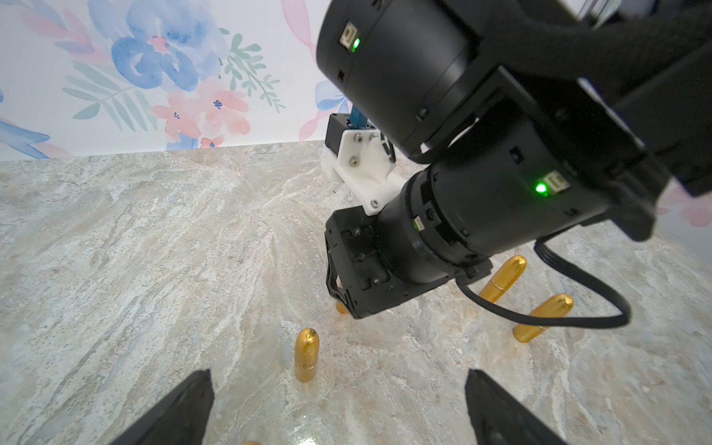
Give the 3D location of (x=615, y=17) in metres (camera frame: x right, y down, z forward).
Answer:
(0.084, -0.063, 0.094)

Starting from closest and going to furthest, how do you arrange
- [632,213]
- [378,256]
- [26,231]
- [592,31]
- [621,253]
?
[592,31] < [632,213] < [378,256] < [26,231] < [621,253]

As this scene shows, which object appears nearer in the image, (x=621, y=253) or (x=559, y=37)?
(x=559, y=37)

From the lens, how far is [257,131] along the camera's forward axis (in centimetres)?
49.0

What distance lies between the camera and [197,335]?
0.805ft

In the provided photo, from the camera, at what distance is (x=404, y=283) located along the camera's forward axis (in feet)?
0.555

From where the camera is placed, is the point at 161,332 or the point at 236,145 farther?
the point at 236,145

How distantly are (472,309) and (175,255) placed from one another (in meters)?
0.348

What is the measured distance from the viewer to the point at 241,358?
9.41 inches

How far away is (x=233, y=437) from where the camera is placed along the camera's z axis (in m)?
0.200

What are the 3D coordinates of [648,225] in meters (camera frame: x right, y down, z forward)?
(0.097, 0.001, 0.096)

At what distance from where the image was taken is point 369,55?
0.320ft

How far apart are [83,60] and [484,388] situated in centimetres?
53.9

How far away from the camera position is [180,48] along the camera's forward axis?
374 mm

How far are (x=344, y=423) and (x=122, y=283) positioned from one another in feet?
0.845

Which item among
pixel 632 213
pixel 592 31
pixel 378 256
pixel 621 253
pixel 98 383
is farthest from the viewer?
pixel 621 253

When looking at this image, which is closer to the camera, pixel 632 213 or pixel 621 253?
pixel 632 213

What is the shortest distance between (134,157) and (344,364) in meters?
0.428

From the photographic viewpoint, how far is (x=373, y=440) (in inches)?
8.52

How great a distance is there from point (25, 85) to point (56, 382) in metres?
0.374

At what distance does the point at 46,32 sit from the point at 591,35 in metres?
0.531

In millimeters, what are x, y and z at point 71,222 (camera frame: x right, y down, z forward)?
(-345, 0, 304)

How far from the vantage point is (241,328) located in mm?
257
